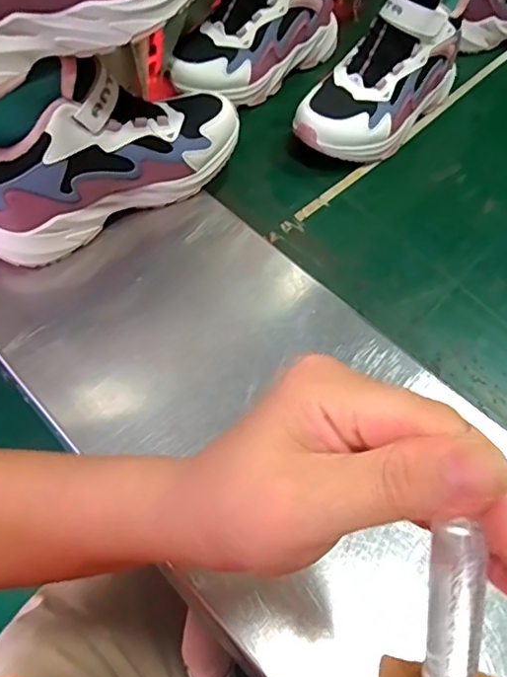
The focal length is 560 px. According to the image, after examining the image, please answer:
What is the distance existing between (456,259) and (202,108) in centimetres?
28.1

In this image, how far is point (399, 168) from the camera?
2.010ft

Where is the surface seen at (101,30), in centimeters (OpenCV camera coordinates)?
(-9.8, -19.9, 35.9)

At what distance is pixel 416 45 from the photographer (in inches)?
22.42

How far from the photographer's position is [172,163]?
48.5cm

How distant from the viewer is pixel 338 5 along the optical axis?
2.375 feet

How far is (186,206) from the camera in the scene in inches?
21.18

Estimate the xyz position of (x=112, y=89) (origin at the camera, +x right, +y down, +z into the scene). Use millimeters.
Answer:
(-107, -190, 424)

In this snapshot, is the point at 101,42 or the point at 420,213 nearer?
the point at 101,42

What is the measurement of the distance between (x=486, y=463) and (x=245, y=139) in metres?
0.578

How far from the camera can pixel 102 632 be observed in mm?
516

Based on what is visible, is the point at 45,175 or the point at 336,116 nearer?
the point at 45,175

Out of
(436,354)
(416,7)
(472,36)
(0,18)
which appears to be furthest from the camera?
(472,36)

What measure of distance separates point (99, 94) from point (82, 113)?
0.065 feet

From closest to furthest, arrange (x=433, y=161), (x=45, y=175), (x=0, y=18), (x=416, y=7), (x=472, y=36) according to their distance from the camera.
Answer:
(x=0, y=18)
(x=45, y=175)
(x=416, y=7)
(x=433, y=161)
(x=472, y=36)

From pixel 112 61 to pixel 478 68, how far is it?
0.489 m

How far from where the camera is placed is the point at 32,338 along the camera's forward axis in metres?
0.443

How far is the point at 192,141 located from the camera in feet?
1.603

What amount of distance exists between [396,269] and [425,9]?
0.261 meters

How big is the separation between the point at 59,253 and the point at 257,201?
0.205 m

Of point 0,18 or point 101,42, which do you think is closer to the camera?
point 0,18

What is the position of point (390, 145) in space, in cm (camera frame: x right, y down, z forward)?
(15.0, -21.2, 61.0)

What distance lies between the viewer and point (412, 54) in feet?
1.879
